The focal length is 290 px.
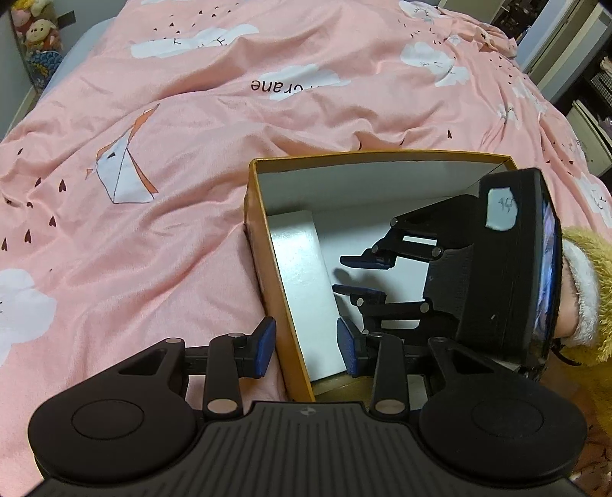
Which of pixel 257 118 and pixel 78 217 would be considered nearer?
pixel 78 217

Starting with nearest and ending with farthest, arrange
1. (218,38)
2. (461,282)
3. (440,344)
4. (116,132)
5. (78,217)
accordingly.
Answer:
(440,344)
(461,282)
(78,217)
(116,132)
(218,38)

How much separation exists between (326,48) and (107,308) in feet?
1.410

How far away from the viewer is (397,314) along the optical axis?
18.6 centimetres

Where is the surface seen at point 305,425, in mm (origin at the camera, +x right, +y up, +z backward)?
(-1, -37, -55)

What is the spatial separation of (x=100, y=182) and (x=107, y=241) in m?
0.062

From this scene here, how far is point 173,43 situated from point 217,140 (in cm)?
22.8

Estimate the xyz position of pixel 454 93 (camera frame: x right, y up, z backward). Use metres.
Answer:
(0.226, 0.256, -0.353)

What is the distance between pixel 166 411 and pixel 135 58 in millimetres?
458

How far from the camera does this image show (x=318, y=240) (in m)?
0.242

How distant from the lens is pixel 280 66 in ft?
1.046

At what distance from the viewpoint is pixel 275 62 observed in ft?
1.068

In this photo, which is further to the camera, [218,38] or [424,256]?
[218,38]

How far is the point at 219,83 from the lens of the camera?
0.986ft

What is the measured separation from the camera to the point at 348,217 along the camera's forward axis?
0.853 feet

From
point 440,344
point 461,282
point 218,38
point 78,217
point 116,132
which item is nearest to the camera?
point 440,344

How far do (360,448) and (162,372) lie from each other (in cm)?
5.6

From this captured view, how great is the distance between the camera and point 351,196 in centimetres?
23.8

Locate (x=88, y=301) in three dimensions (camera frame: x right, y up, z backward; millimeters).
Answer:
(-176, -35, -175)

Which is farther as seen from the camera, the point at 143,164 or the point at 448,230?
the point at 143,164

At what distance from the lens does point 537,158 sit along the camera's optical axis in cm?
27.2

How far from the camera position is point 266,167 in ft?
0.554

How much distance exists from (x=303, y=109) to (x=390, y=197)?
14.9 centimetres
